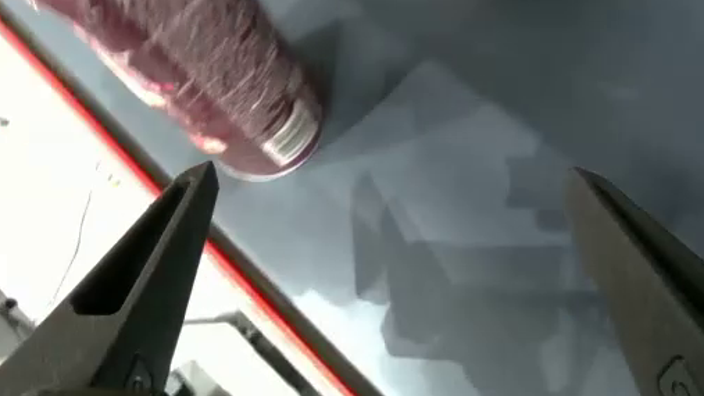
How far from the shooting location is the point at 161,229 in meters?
0.097

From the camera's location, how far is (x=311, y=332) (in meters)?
0.227

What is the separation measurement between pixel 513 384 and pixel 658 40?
19.3cm

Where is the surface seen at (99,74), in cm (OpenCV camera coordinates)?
(-15.8, -7.7, 28.4)

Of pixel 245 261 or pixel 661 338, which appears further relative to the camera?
pixel 245 261

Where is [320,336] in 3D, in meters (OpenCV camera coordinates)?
(-0.016, 0.069, 0.226)

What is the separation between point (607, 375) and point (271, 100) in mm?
190

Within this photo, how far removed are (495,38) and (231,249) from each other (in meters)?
0.186

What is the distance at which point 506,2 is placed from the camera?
10.07 inches

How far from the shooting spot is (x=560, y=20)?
24.8cm

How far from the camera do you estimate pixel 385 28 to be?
0.263m

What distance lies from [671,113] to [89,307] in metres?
0.262

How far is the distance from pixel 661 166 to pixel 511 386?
131mm

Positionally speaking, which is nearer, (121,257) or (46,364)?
(46,364)

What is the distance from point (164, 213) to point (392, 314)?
147 millimetres

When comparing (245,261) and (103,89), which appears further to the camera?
(103,89)

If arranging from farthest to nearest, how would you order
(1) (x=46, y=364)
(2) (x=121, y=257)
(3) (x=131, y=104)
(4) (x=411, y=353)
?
(3) (x=131, y=104) > (4) (x=411, y=353) > (2) (x=121, y=257) > (1) (x=46, y=364)

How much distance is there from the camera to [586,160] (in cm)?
22.7

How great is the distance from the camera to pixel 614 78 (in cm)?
23.5

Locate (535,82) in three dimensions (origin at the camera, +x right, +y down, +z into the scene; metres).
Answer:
(0.098, -0.062, 0.241)

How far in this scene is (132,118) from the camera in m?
0.272

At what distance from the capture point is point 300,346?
0.743 ft

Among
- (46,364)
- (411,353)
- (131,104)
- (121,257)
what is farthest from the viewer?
(131,104)
